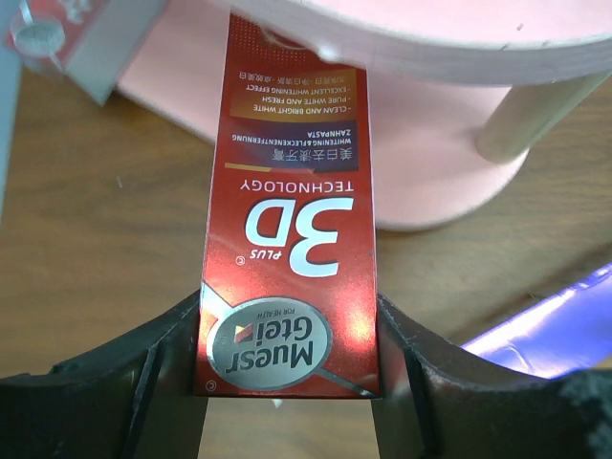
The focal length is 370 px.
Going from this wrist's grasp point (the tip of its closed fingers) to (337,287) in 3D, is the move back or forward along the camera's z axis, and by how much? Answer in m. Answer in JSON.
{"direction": "back", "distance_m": 0.030}

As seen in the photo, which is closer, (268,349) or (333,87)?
(268,349)

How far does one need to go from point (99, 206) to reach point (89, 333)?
0.322 feet

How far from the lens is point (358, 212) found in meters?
0.126

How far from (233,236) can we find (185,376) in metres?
0.044

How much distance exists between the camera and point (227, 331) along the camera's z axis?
0.367 feet

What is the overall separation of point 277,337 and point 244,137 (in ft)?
0.231

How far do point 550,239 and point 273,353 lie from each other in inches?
9.19

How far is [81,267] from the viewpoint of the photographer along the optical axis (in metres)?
0.285

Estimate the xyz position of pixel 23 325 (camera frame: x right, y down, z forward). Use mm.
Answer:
(-219, 70, 279)

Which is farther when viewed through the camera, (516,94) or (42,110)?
(42,110)

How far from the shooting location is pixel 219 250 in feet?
0.394

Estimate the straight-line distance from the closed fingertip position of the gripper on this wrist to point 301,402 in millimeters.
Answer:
136

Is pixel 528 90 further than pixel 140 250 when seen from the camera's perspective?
No

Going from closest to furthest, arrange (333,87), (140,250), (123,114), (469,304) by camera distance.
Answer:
1. (333,87)
2. (469,304)
3. (140,250)
4. (123,114)

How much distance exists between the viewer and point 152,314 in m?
0.272

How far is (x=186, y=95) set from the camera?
27.7 centimetres

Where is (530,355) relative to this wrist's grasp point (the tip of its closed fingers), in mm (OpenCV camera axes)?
(126, 42, 51)

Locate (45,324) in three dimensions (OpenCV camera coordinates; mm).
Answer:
(-201, 69, 278)

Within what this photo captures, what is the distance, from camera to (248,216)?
0.125 m

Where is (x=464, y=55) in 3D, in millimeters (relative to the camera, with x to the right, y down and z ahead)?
(34, -40, 83)

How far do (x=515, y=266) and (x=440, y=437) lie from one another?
0.230 m

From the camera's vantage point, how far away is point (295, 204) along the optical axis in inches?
4.99

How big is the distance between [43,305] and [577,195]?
0.403 metres

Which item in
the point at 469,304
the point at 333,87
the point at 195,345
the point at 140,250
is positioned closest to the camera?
the point at 195,345

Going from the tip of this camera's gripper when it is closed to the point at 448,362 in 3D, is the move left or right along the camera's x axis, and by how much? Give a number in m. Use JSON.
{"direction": "right", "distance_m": 0.036}

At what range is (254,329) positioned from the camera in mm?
113
